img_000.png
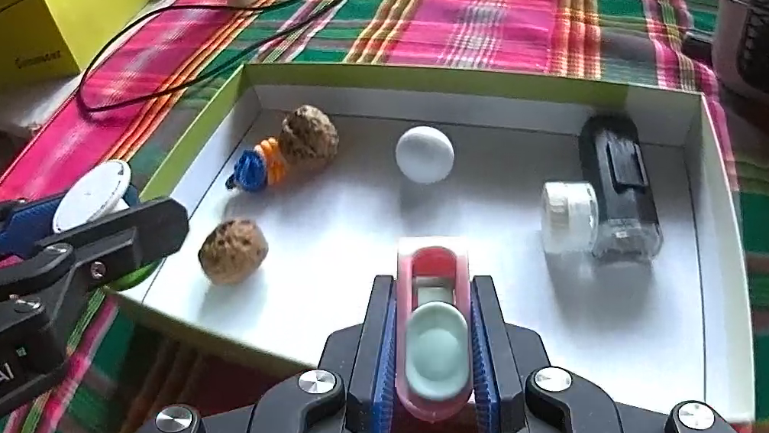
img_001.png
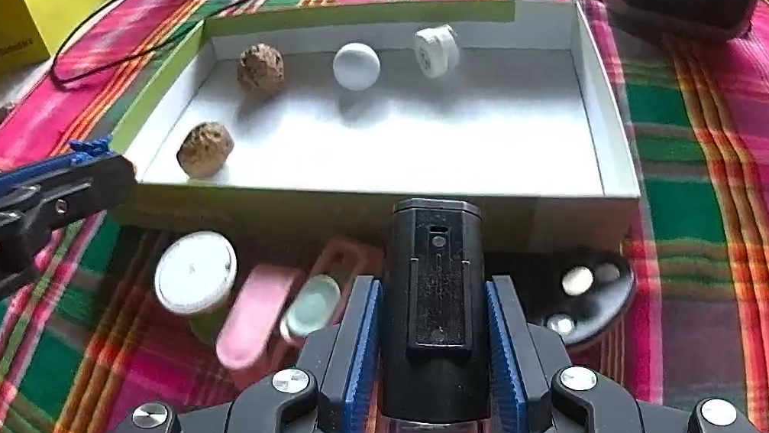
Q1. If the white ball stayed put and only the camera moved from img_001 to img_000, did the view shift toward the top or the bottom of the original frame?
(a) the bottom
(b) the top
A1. (b)

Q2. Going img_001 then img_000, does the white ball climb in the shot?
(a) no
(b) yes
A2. (a)

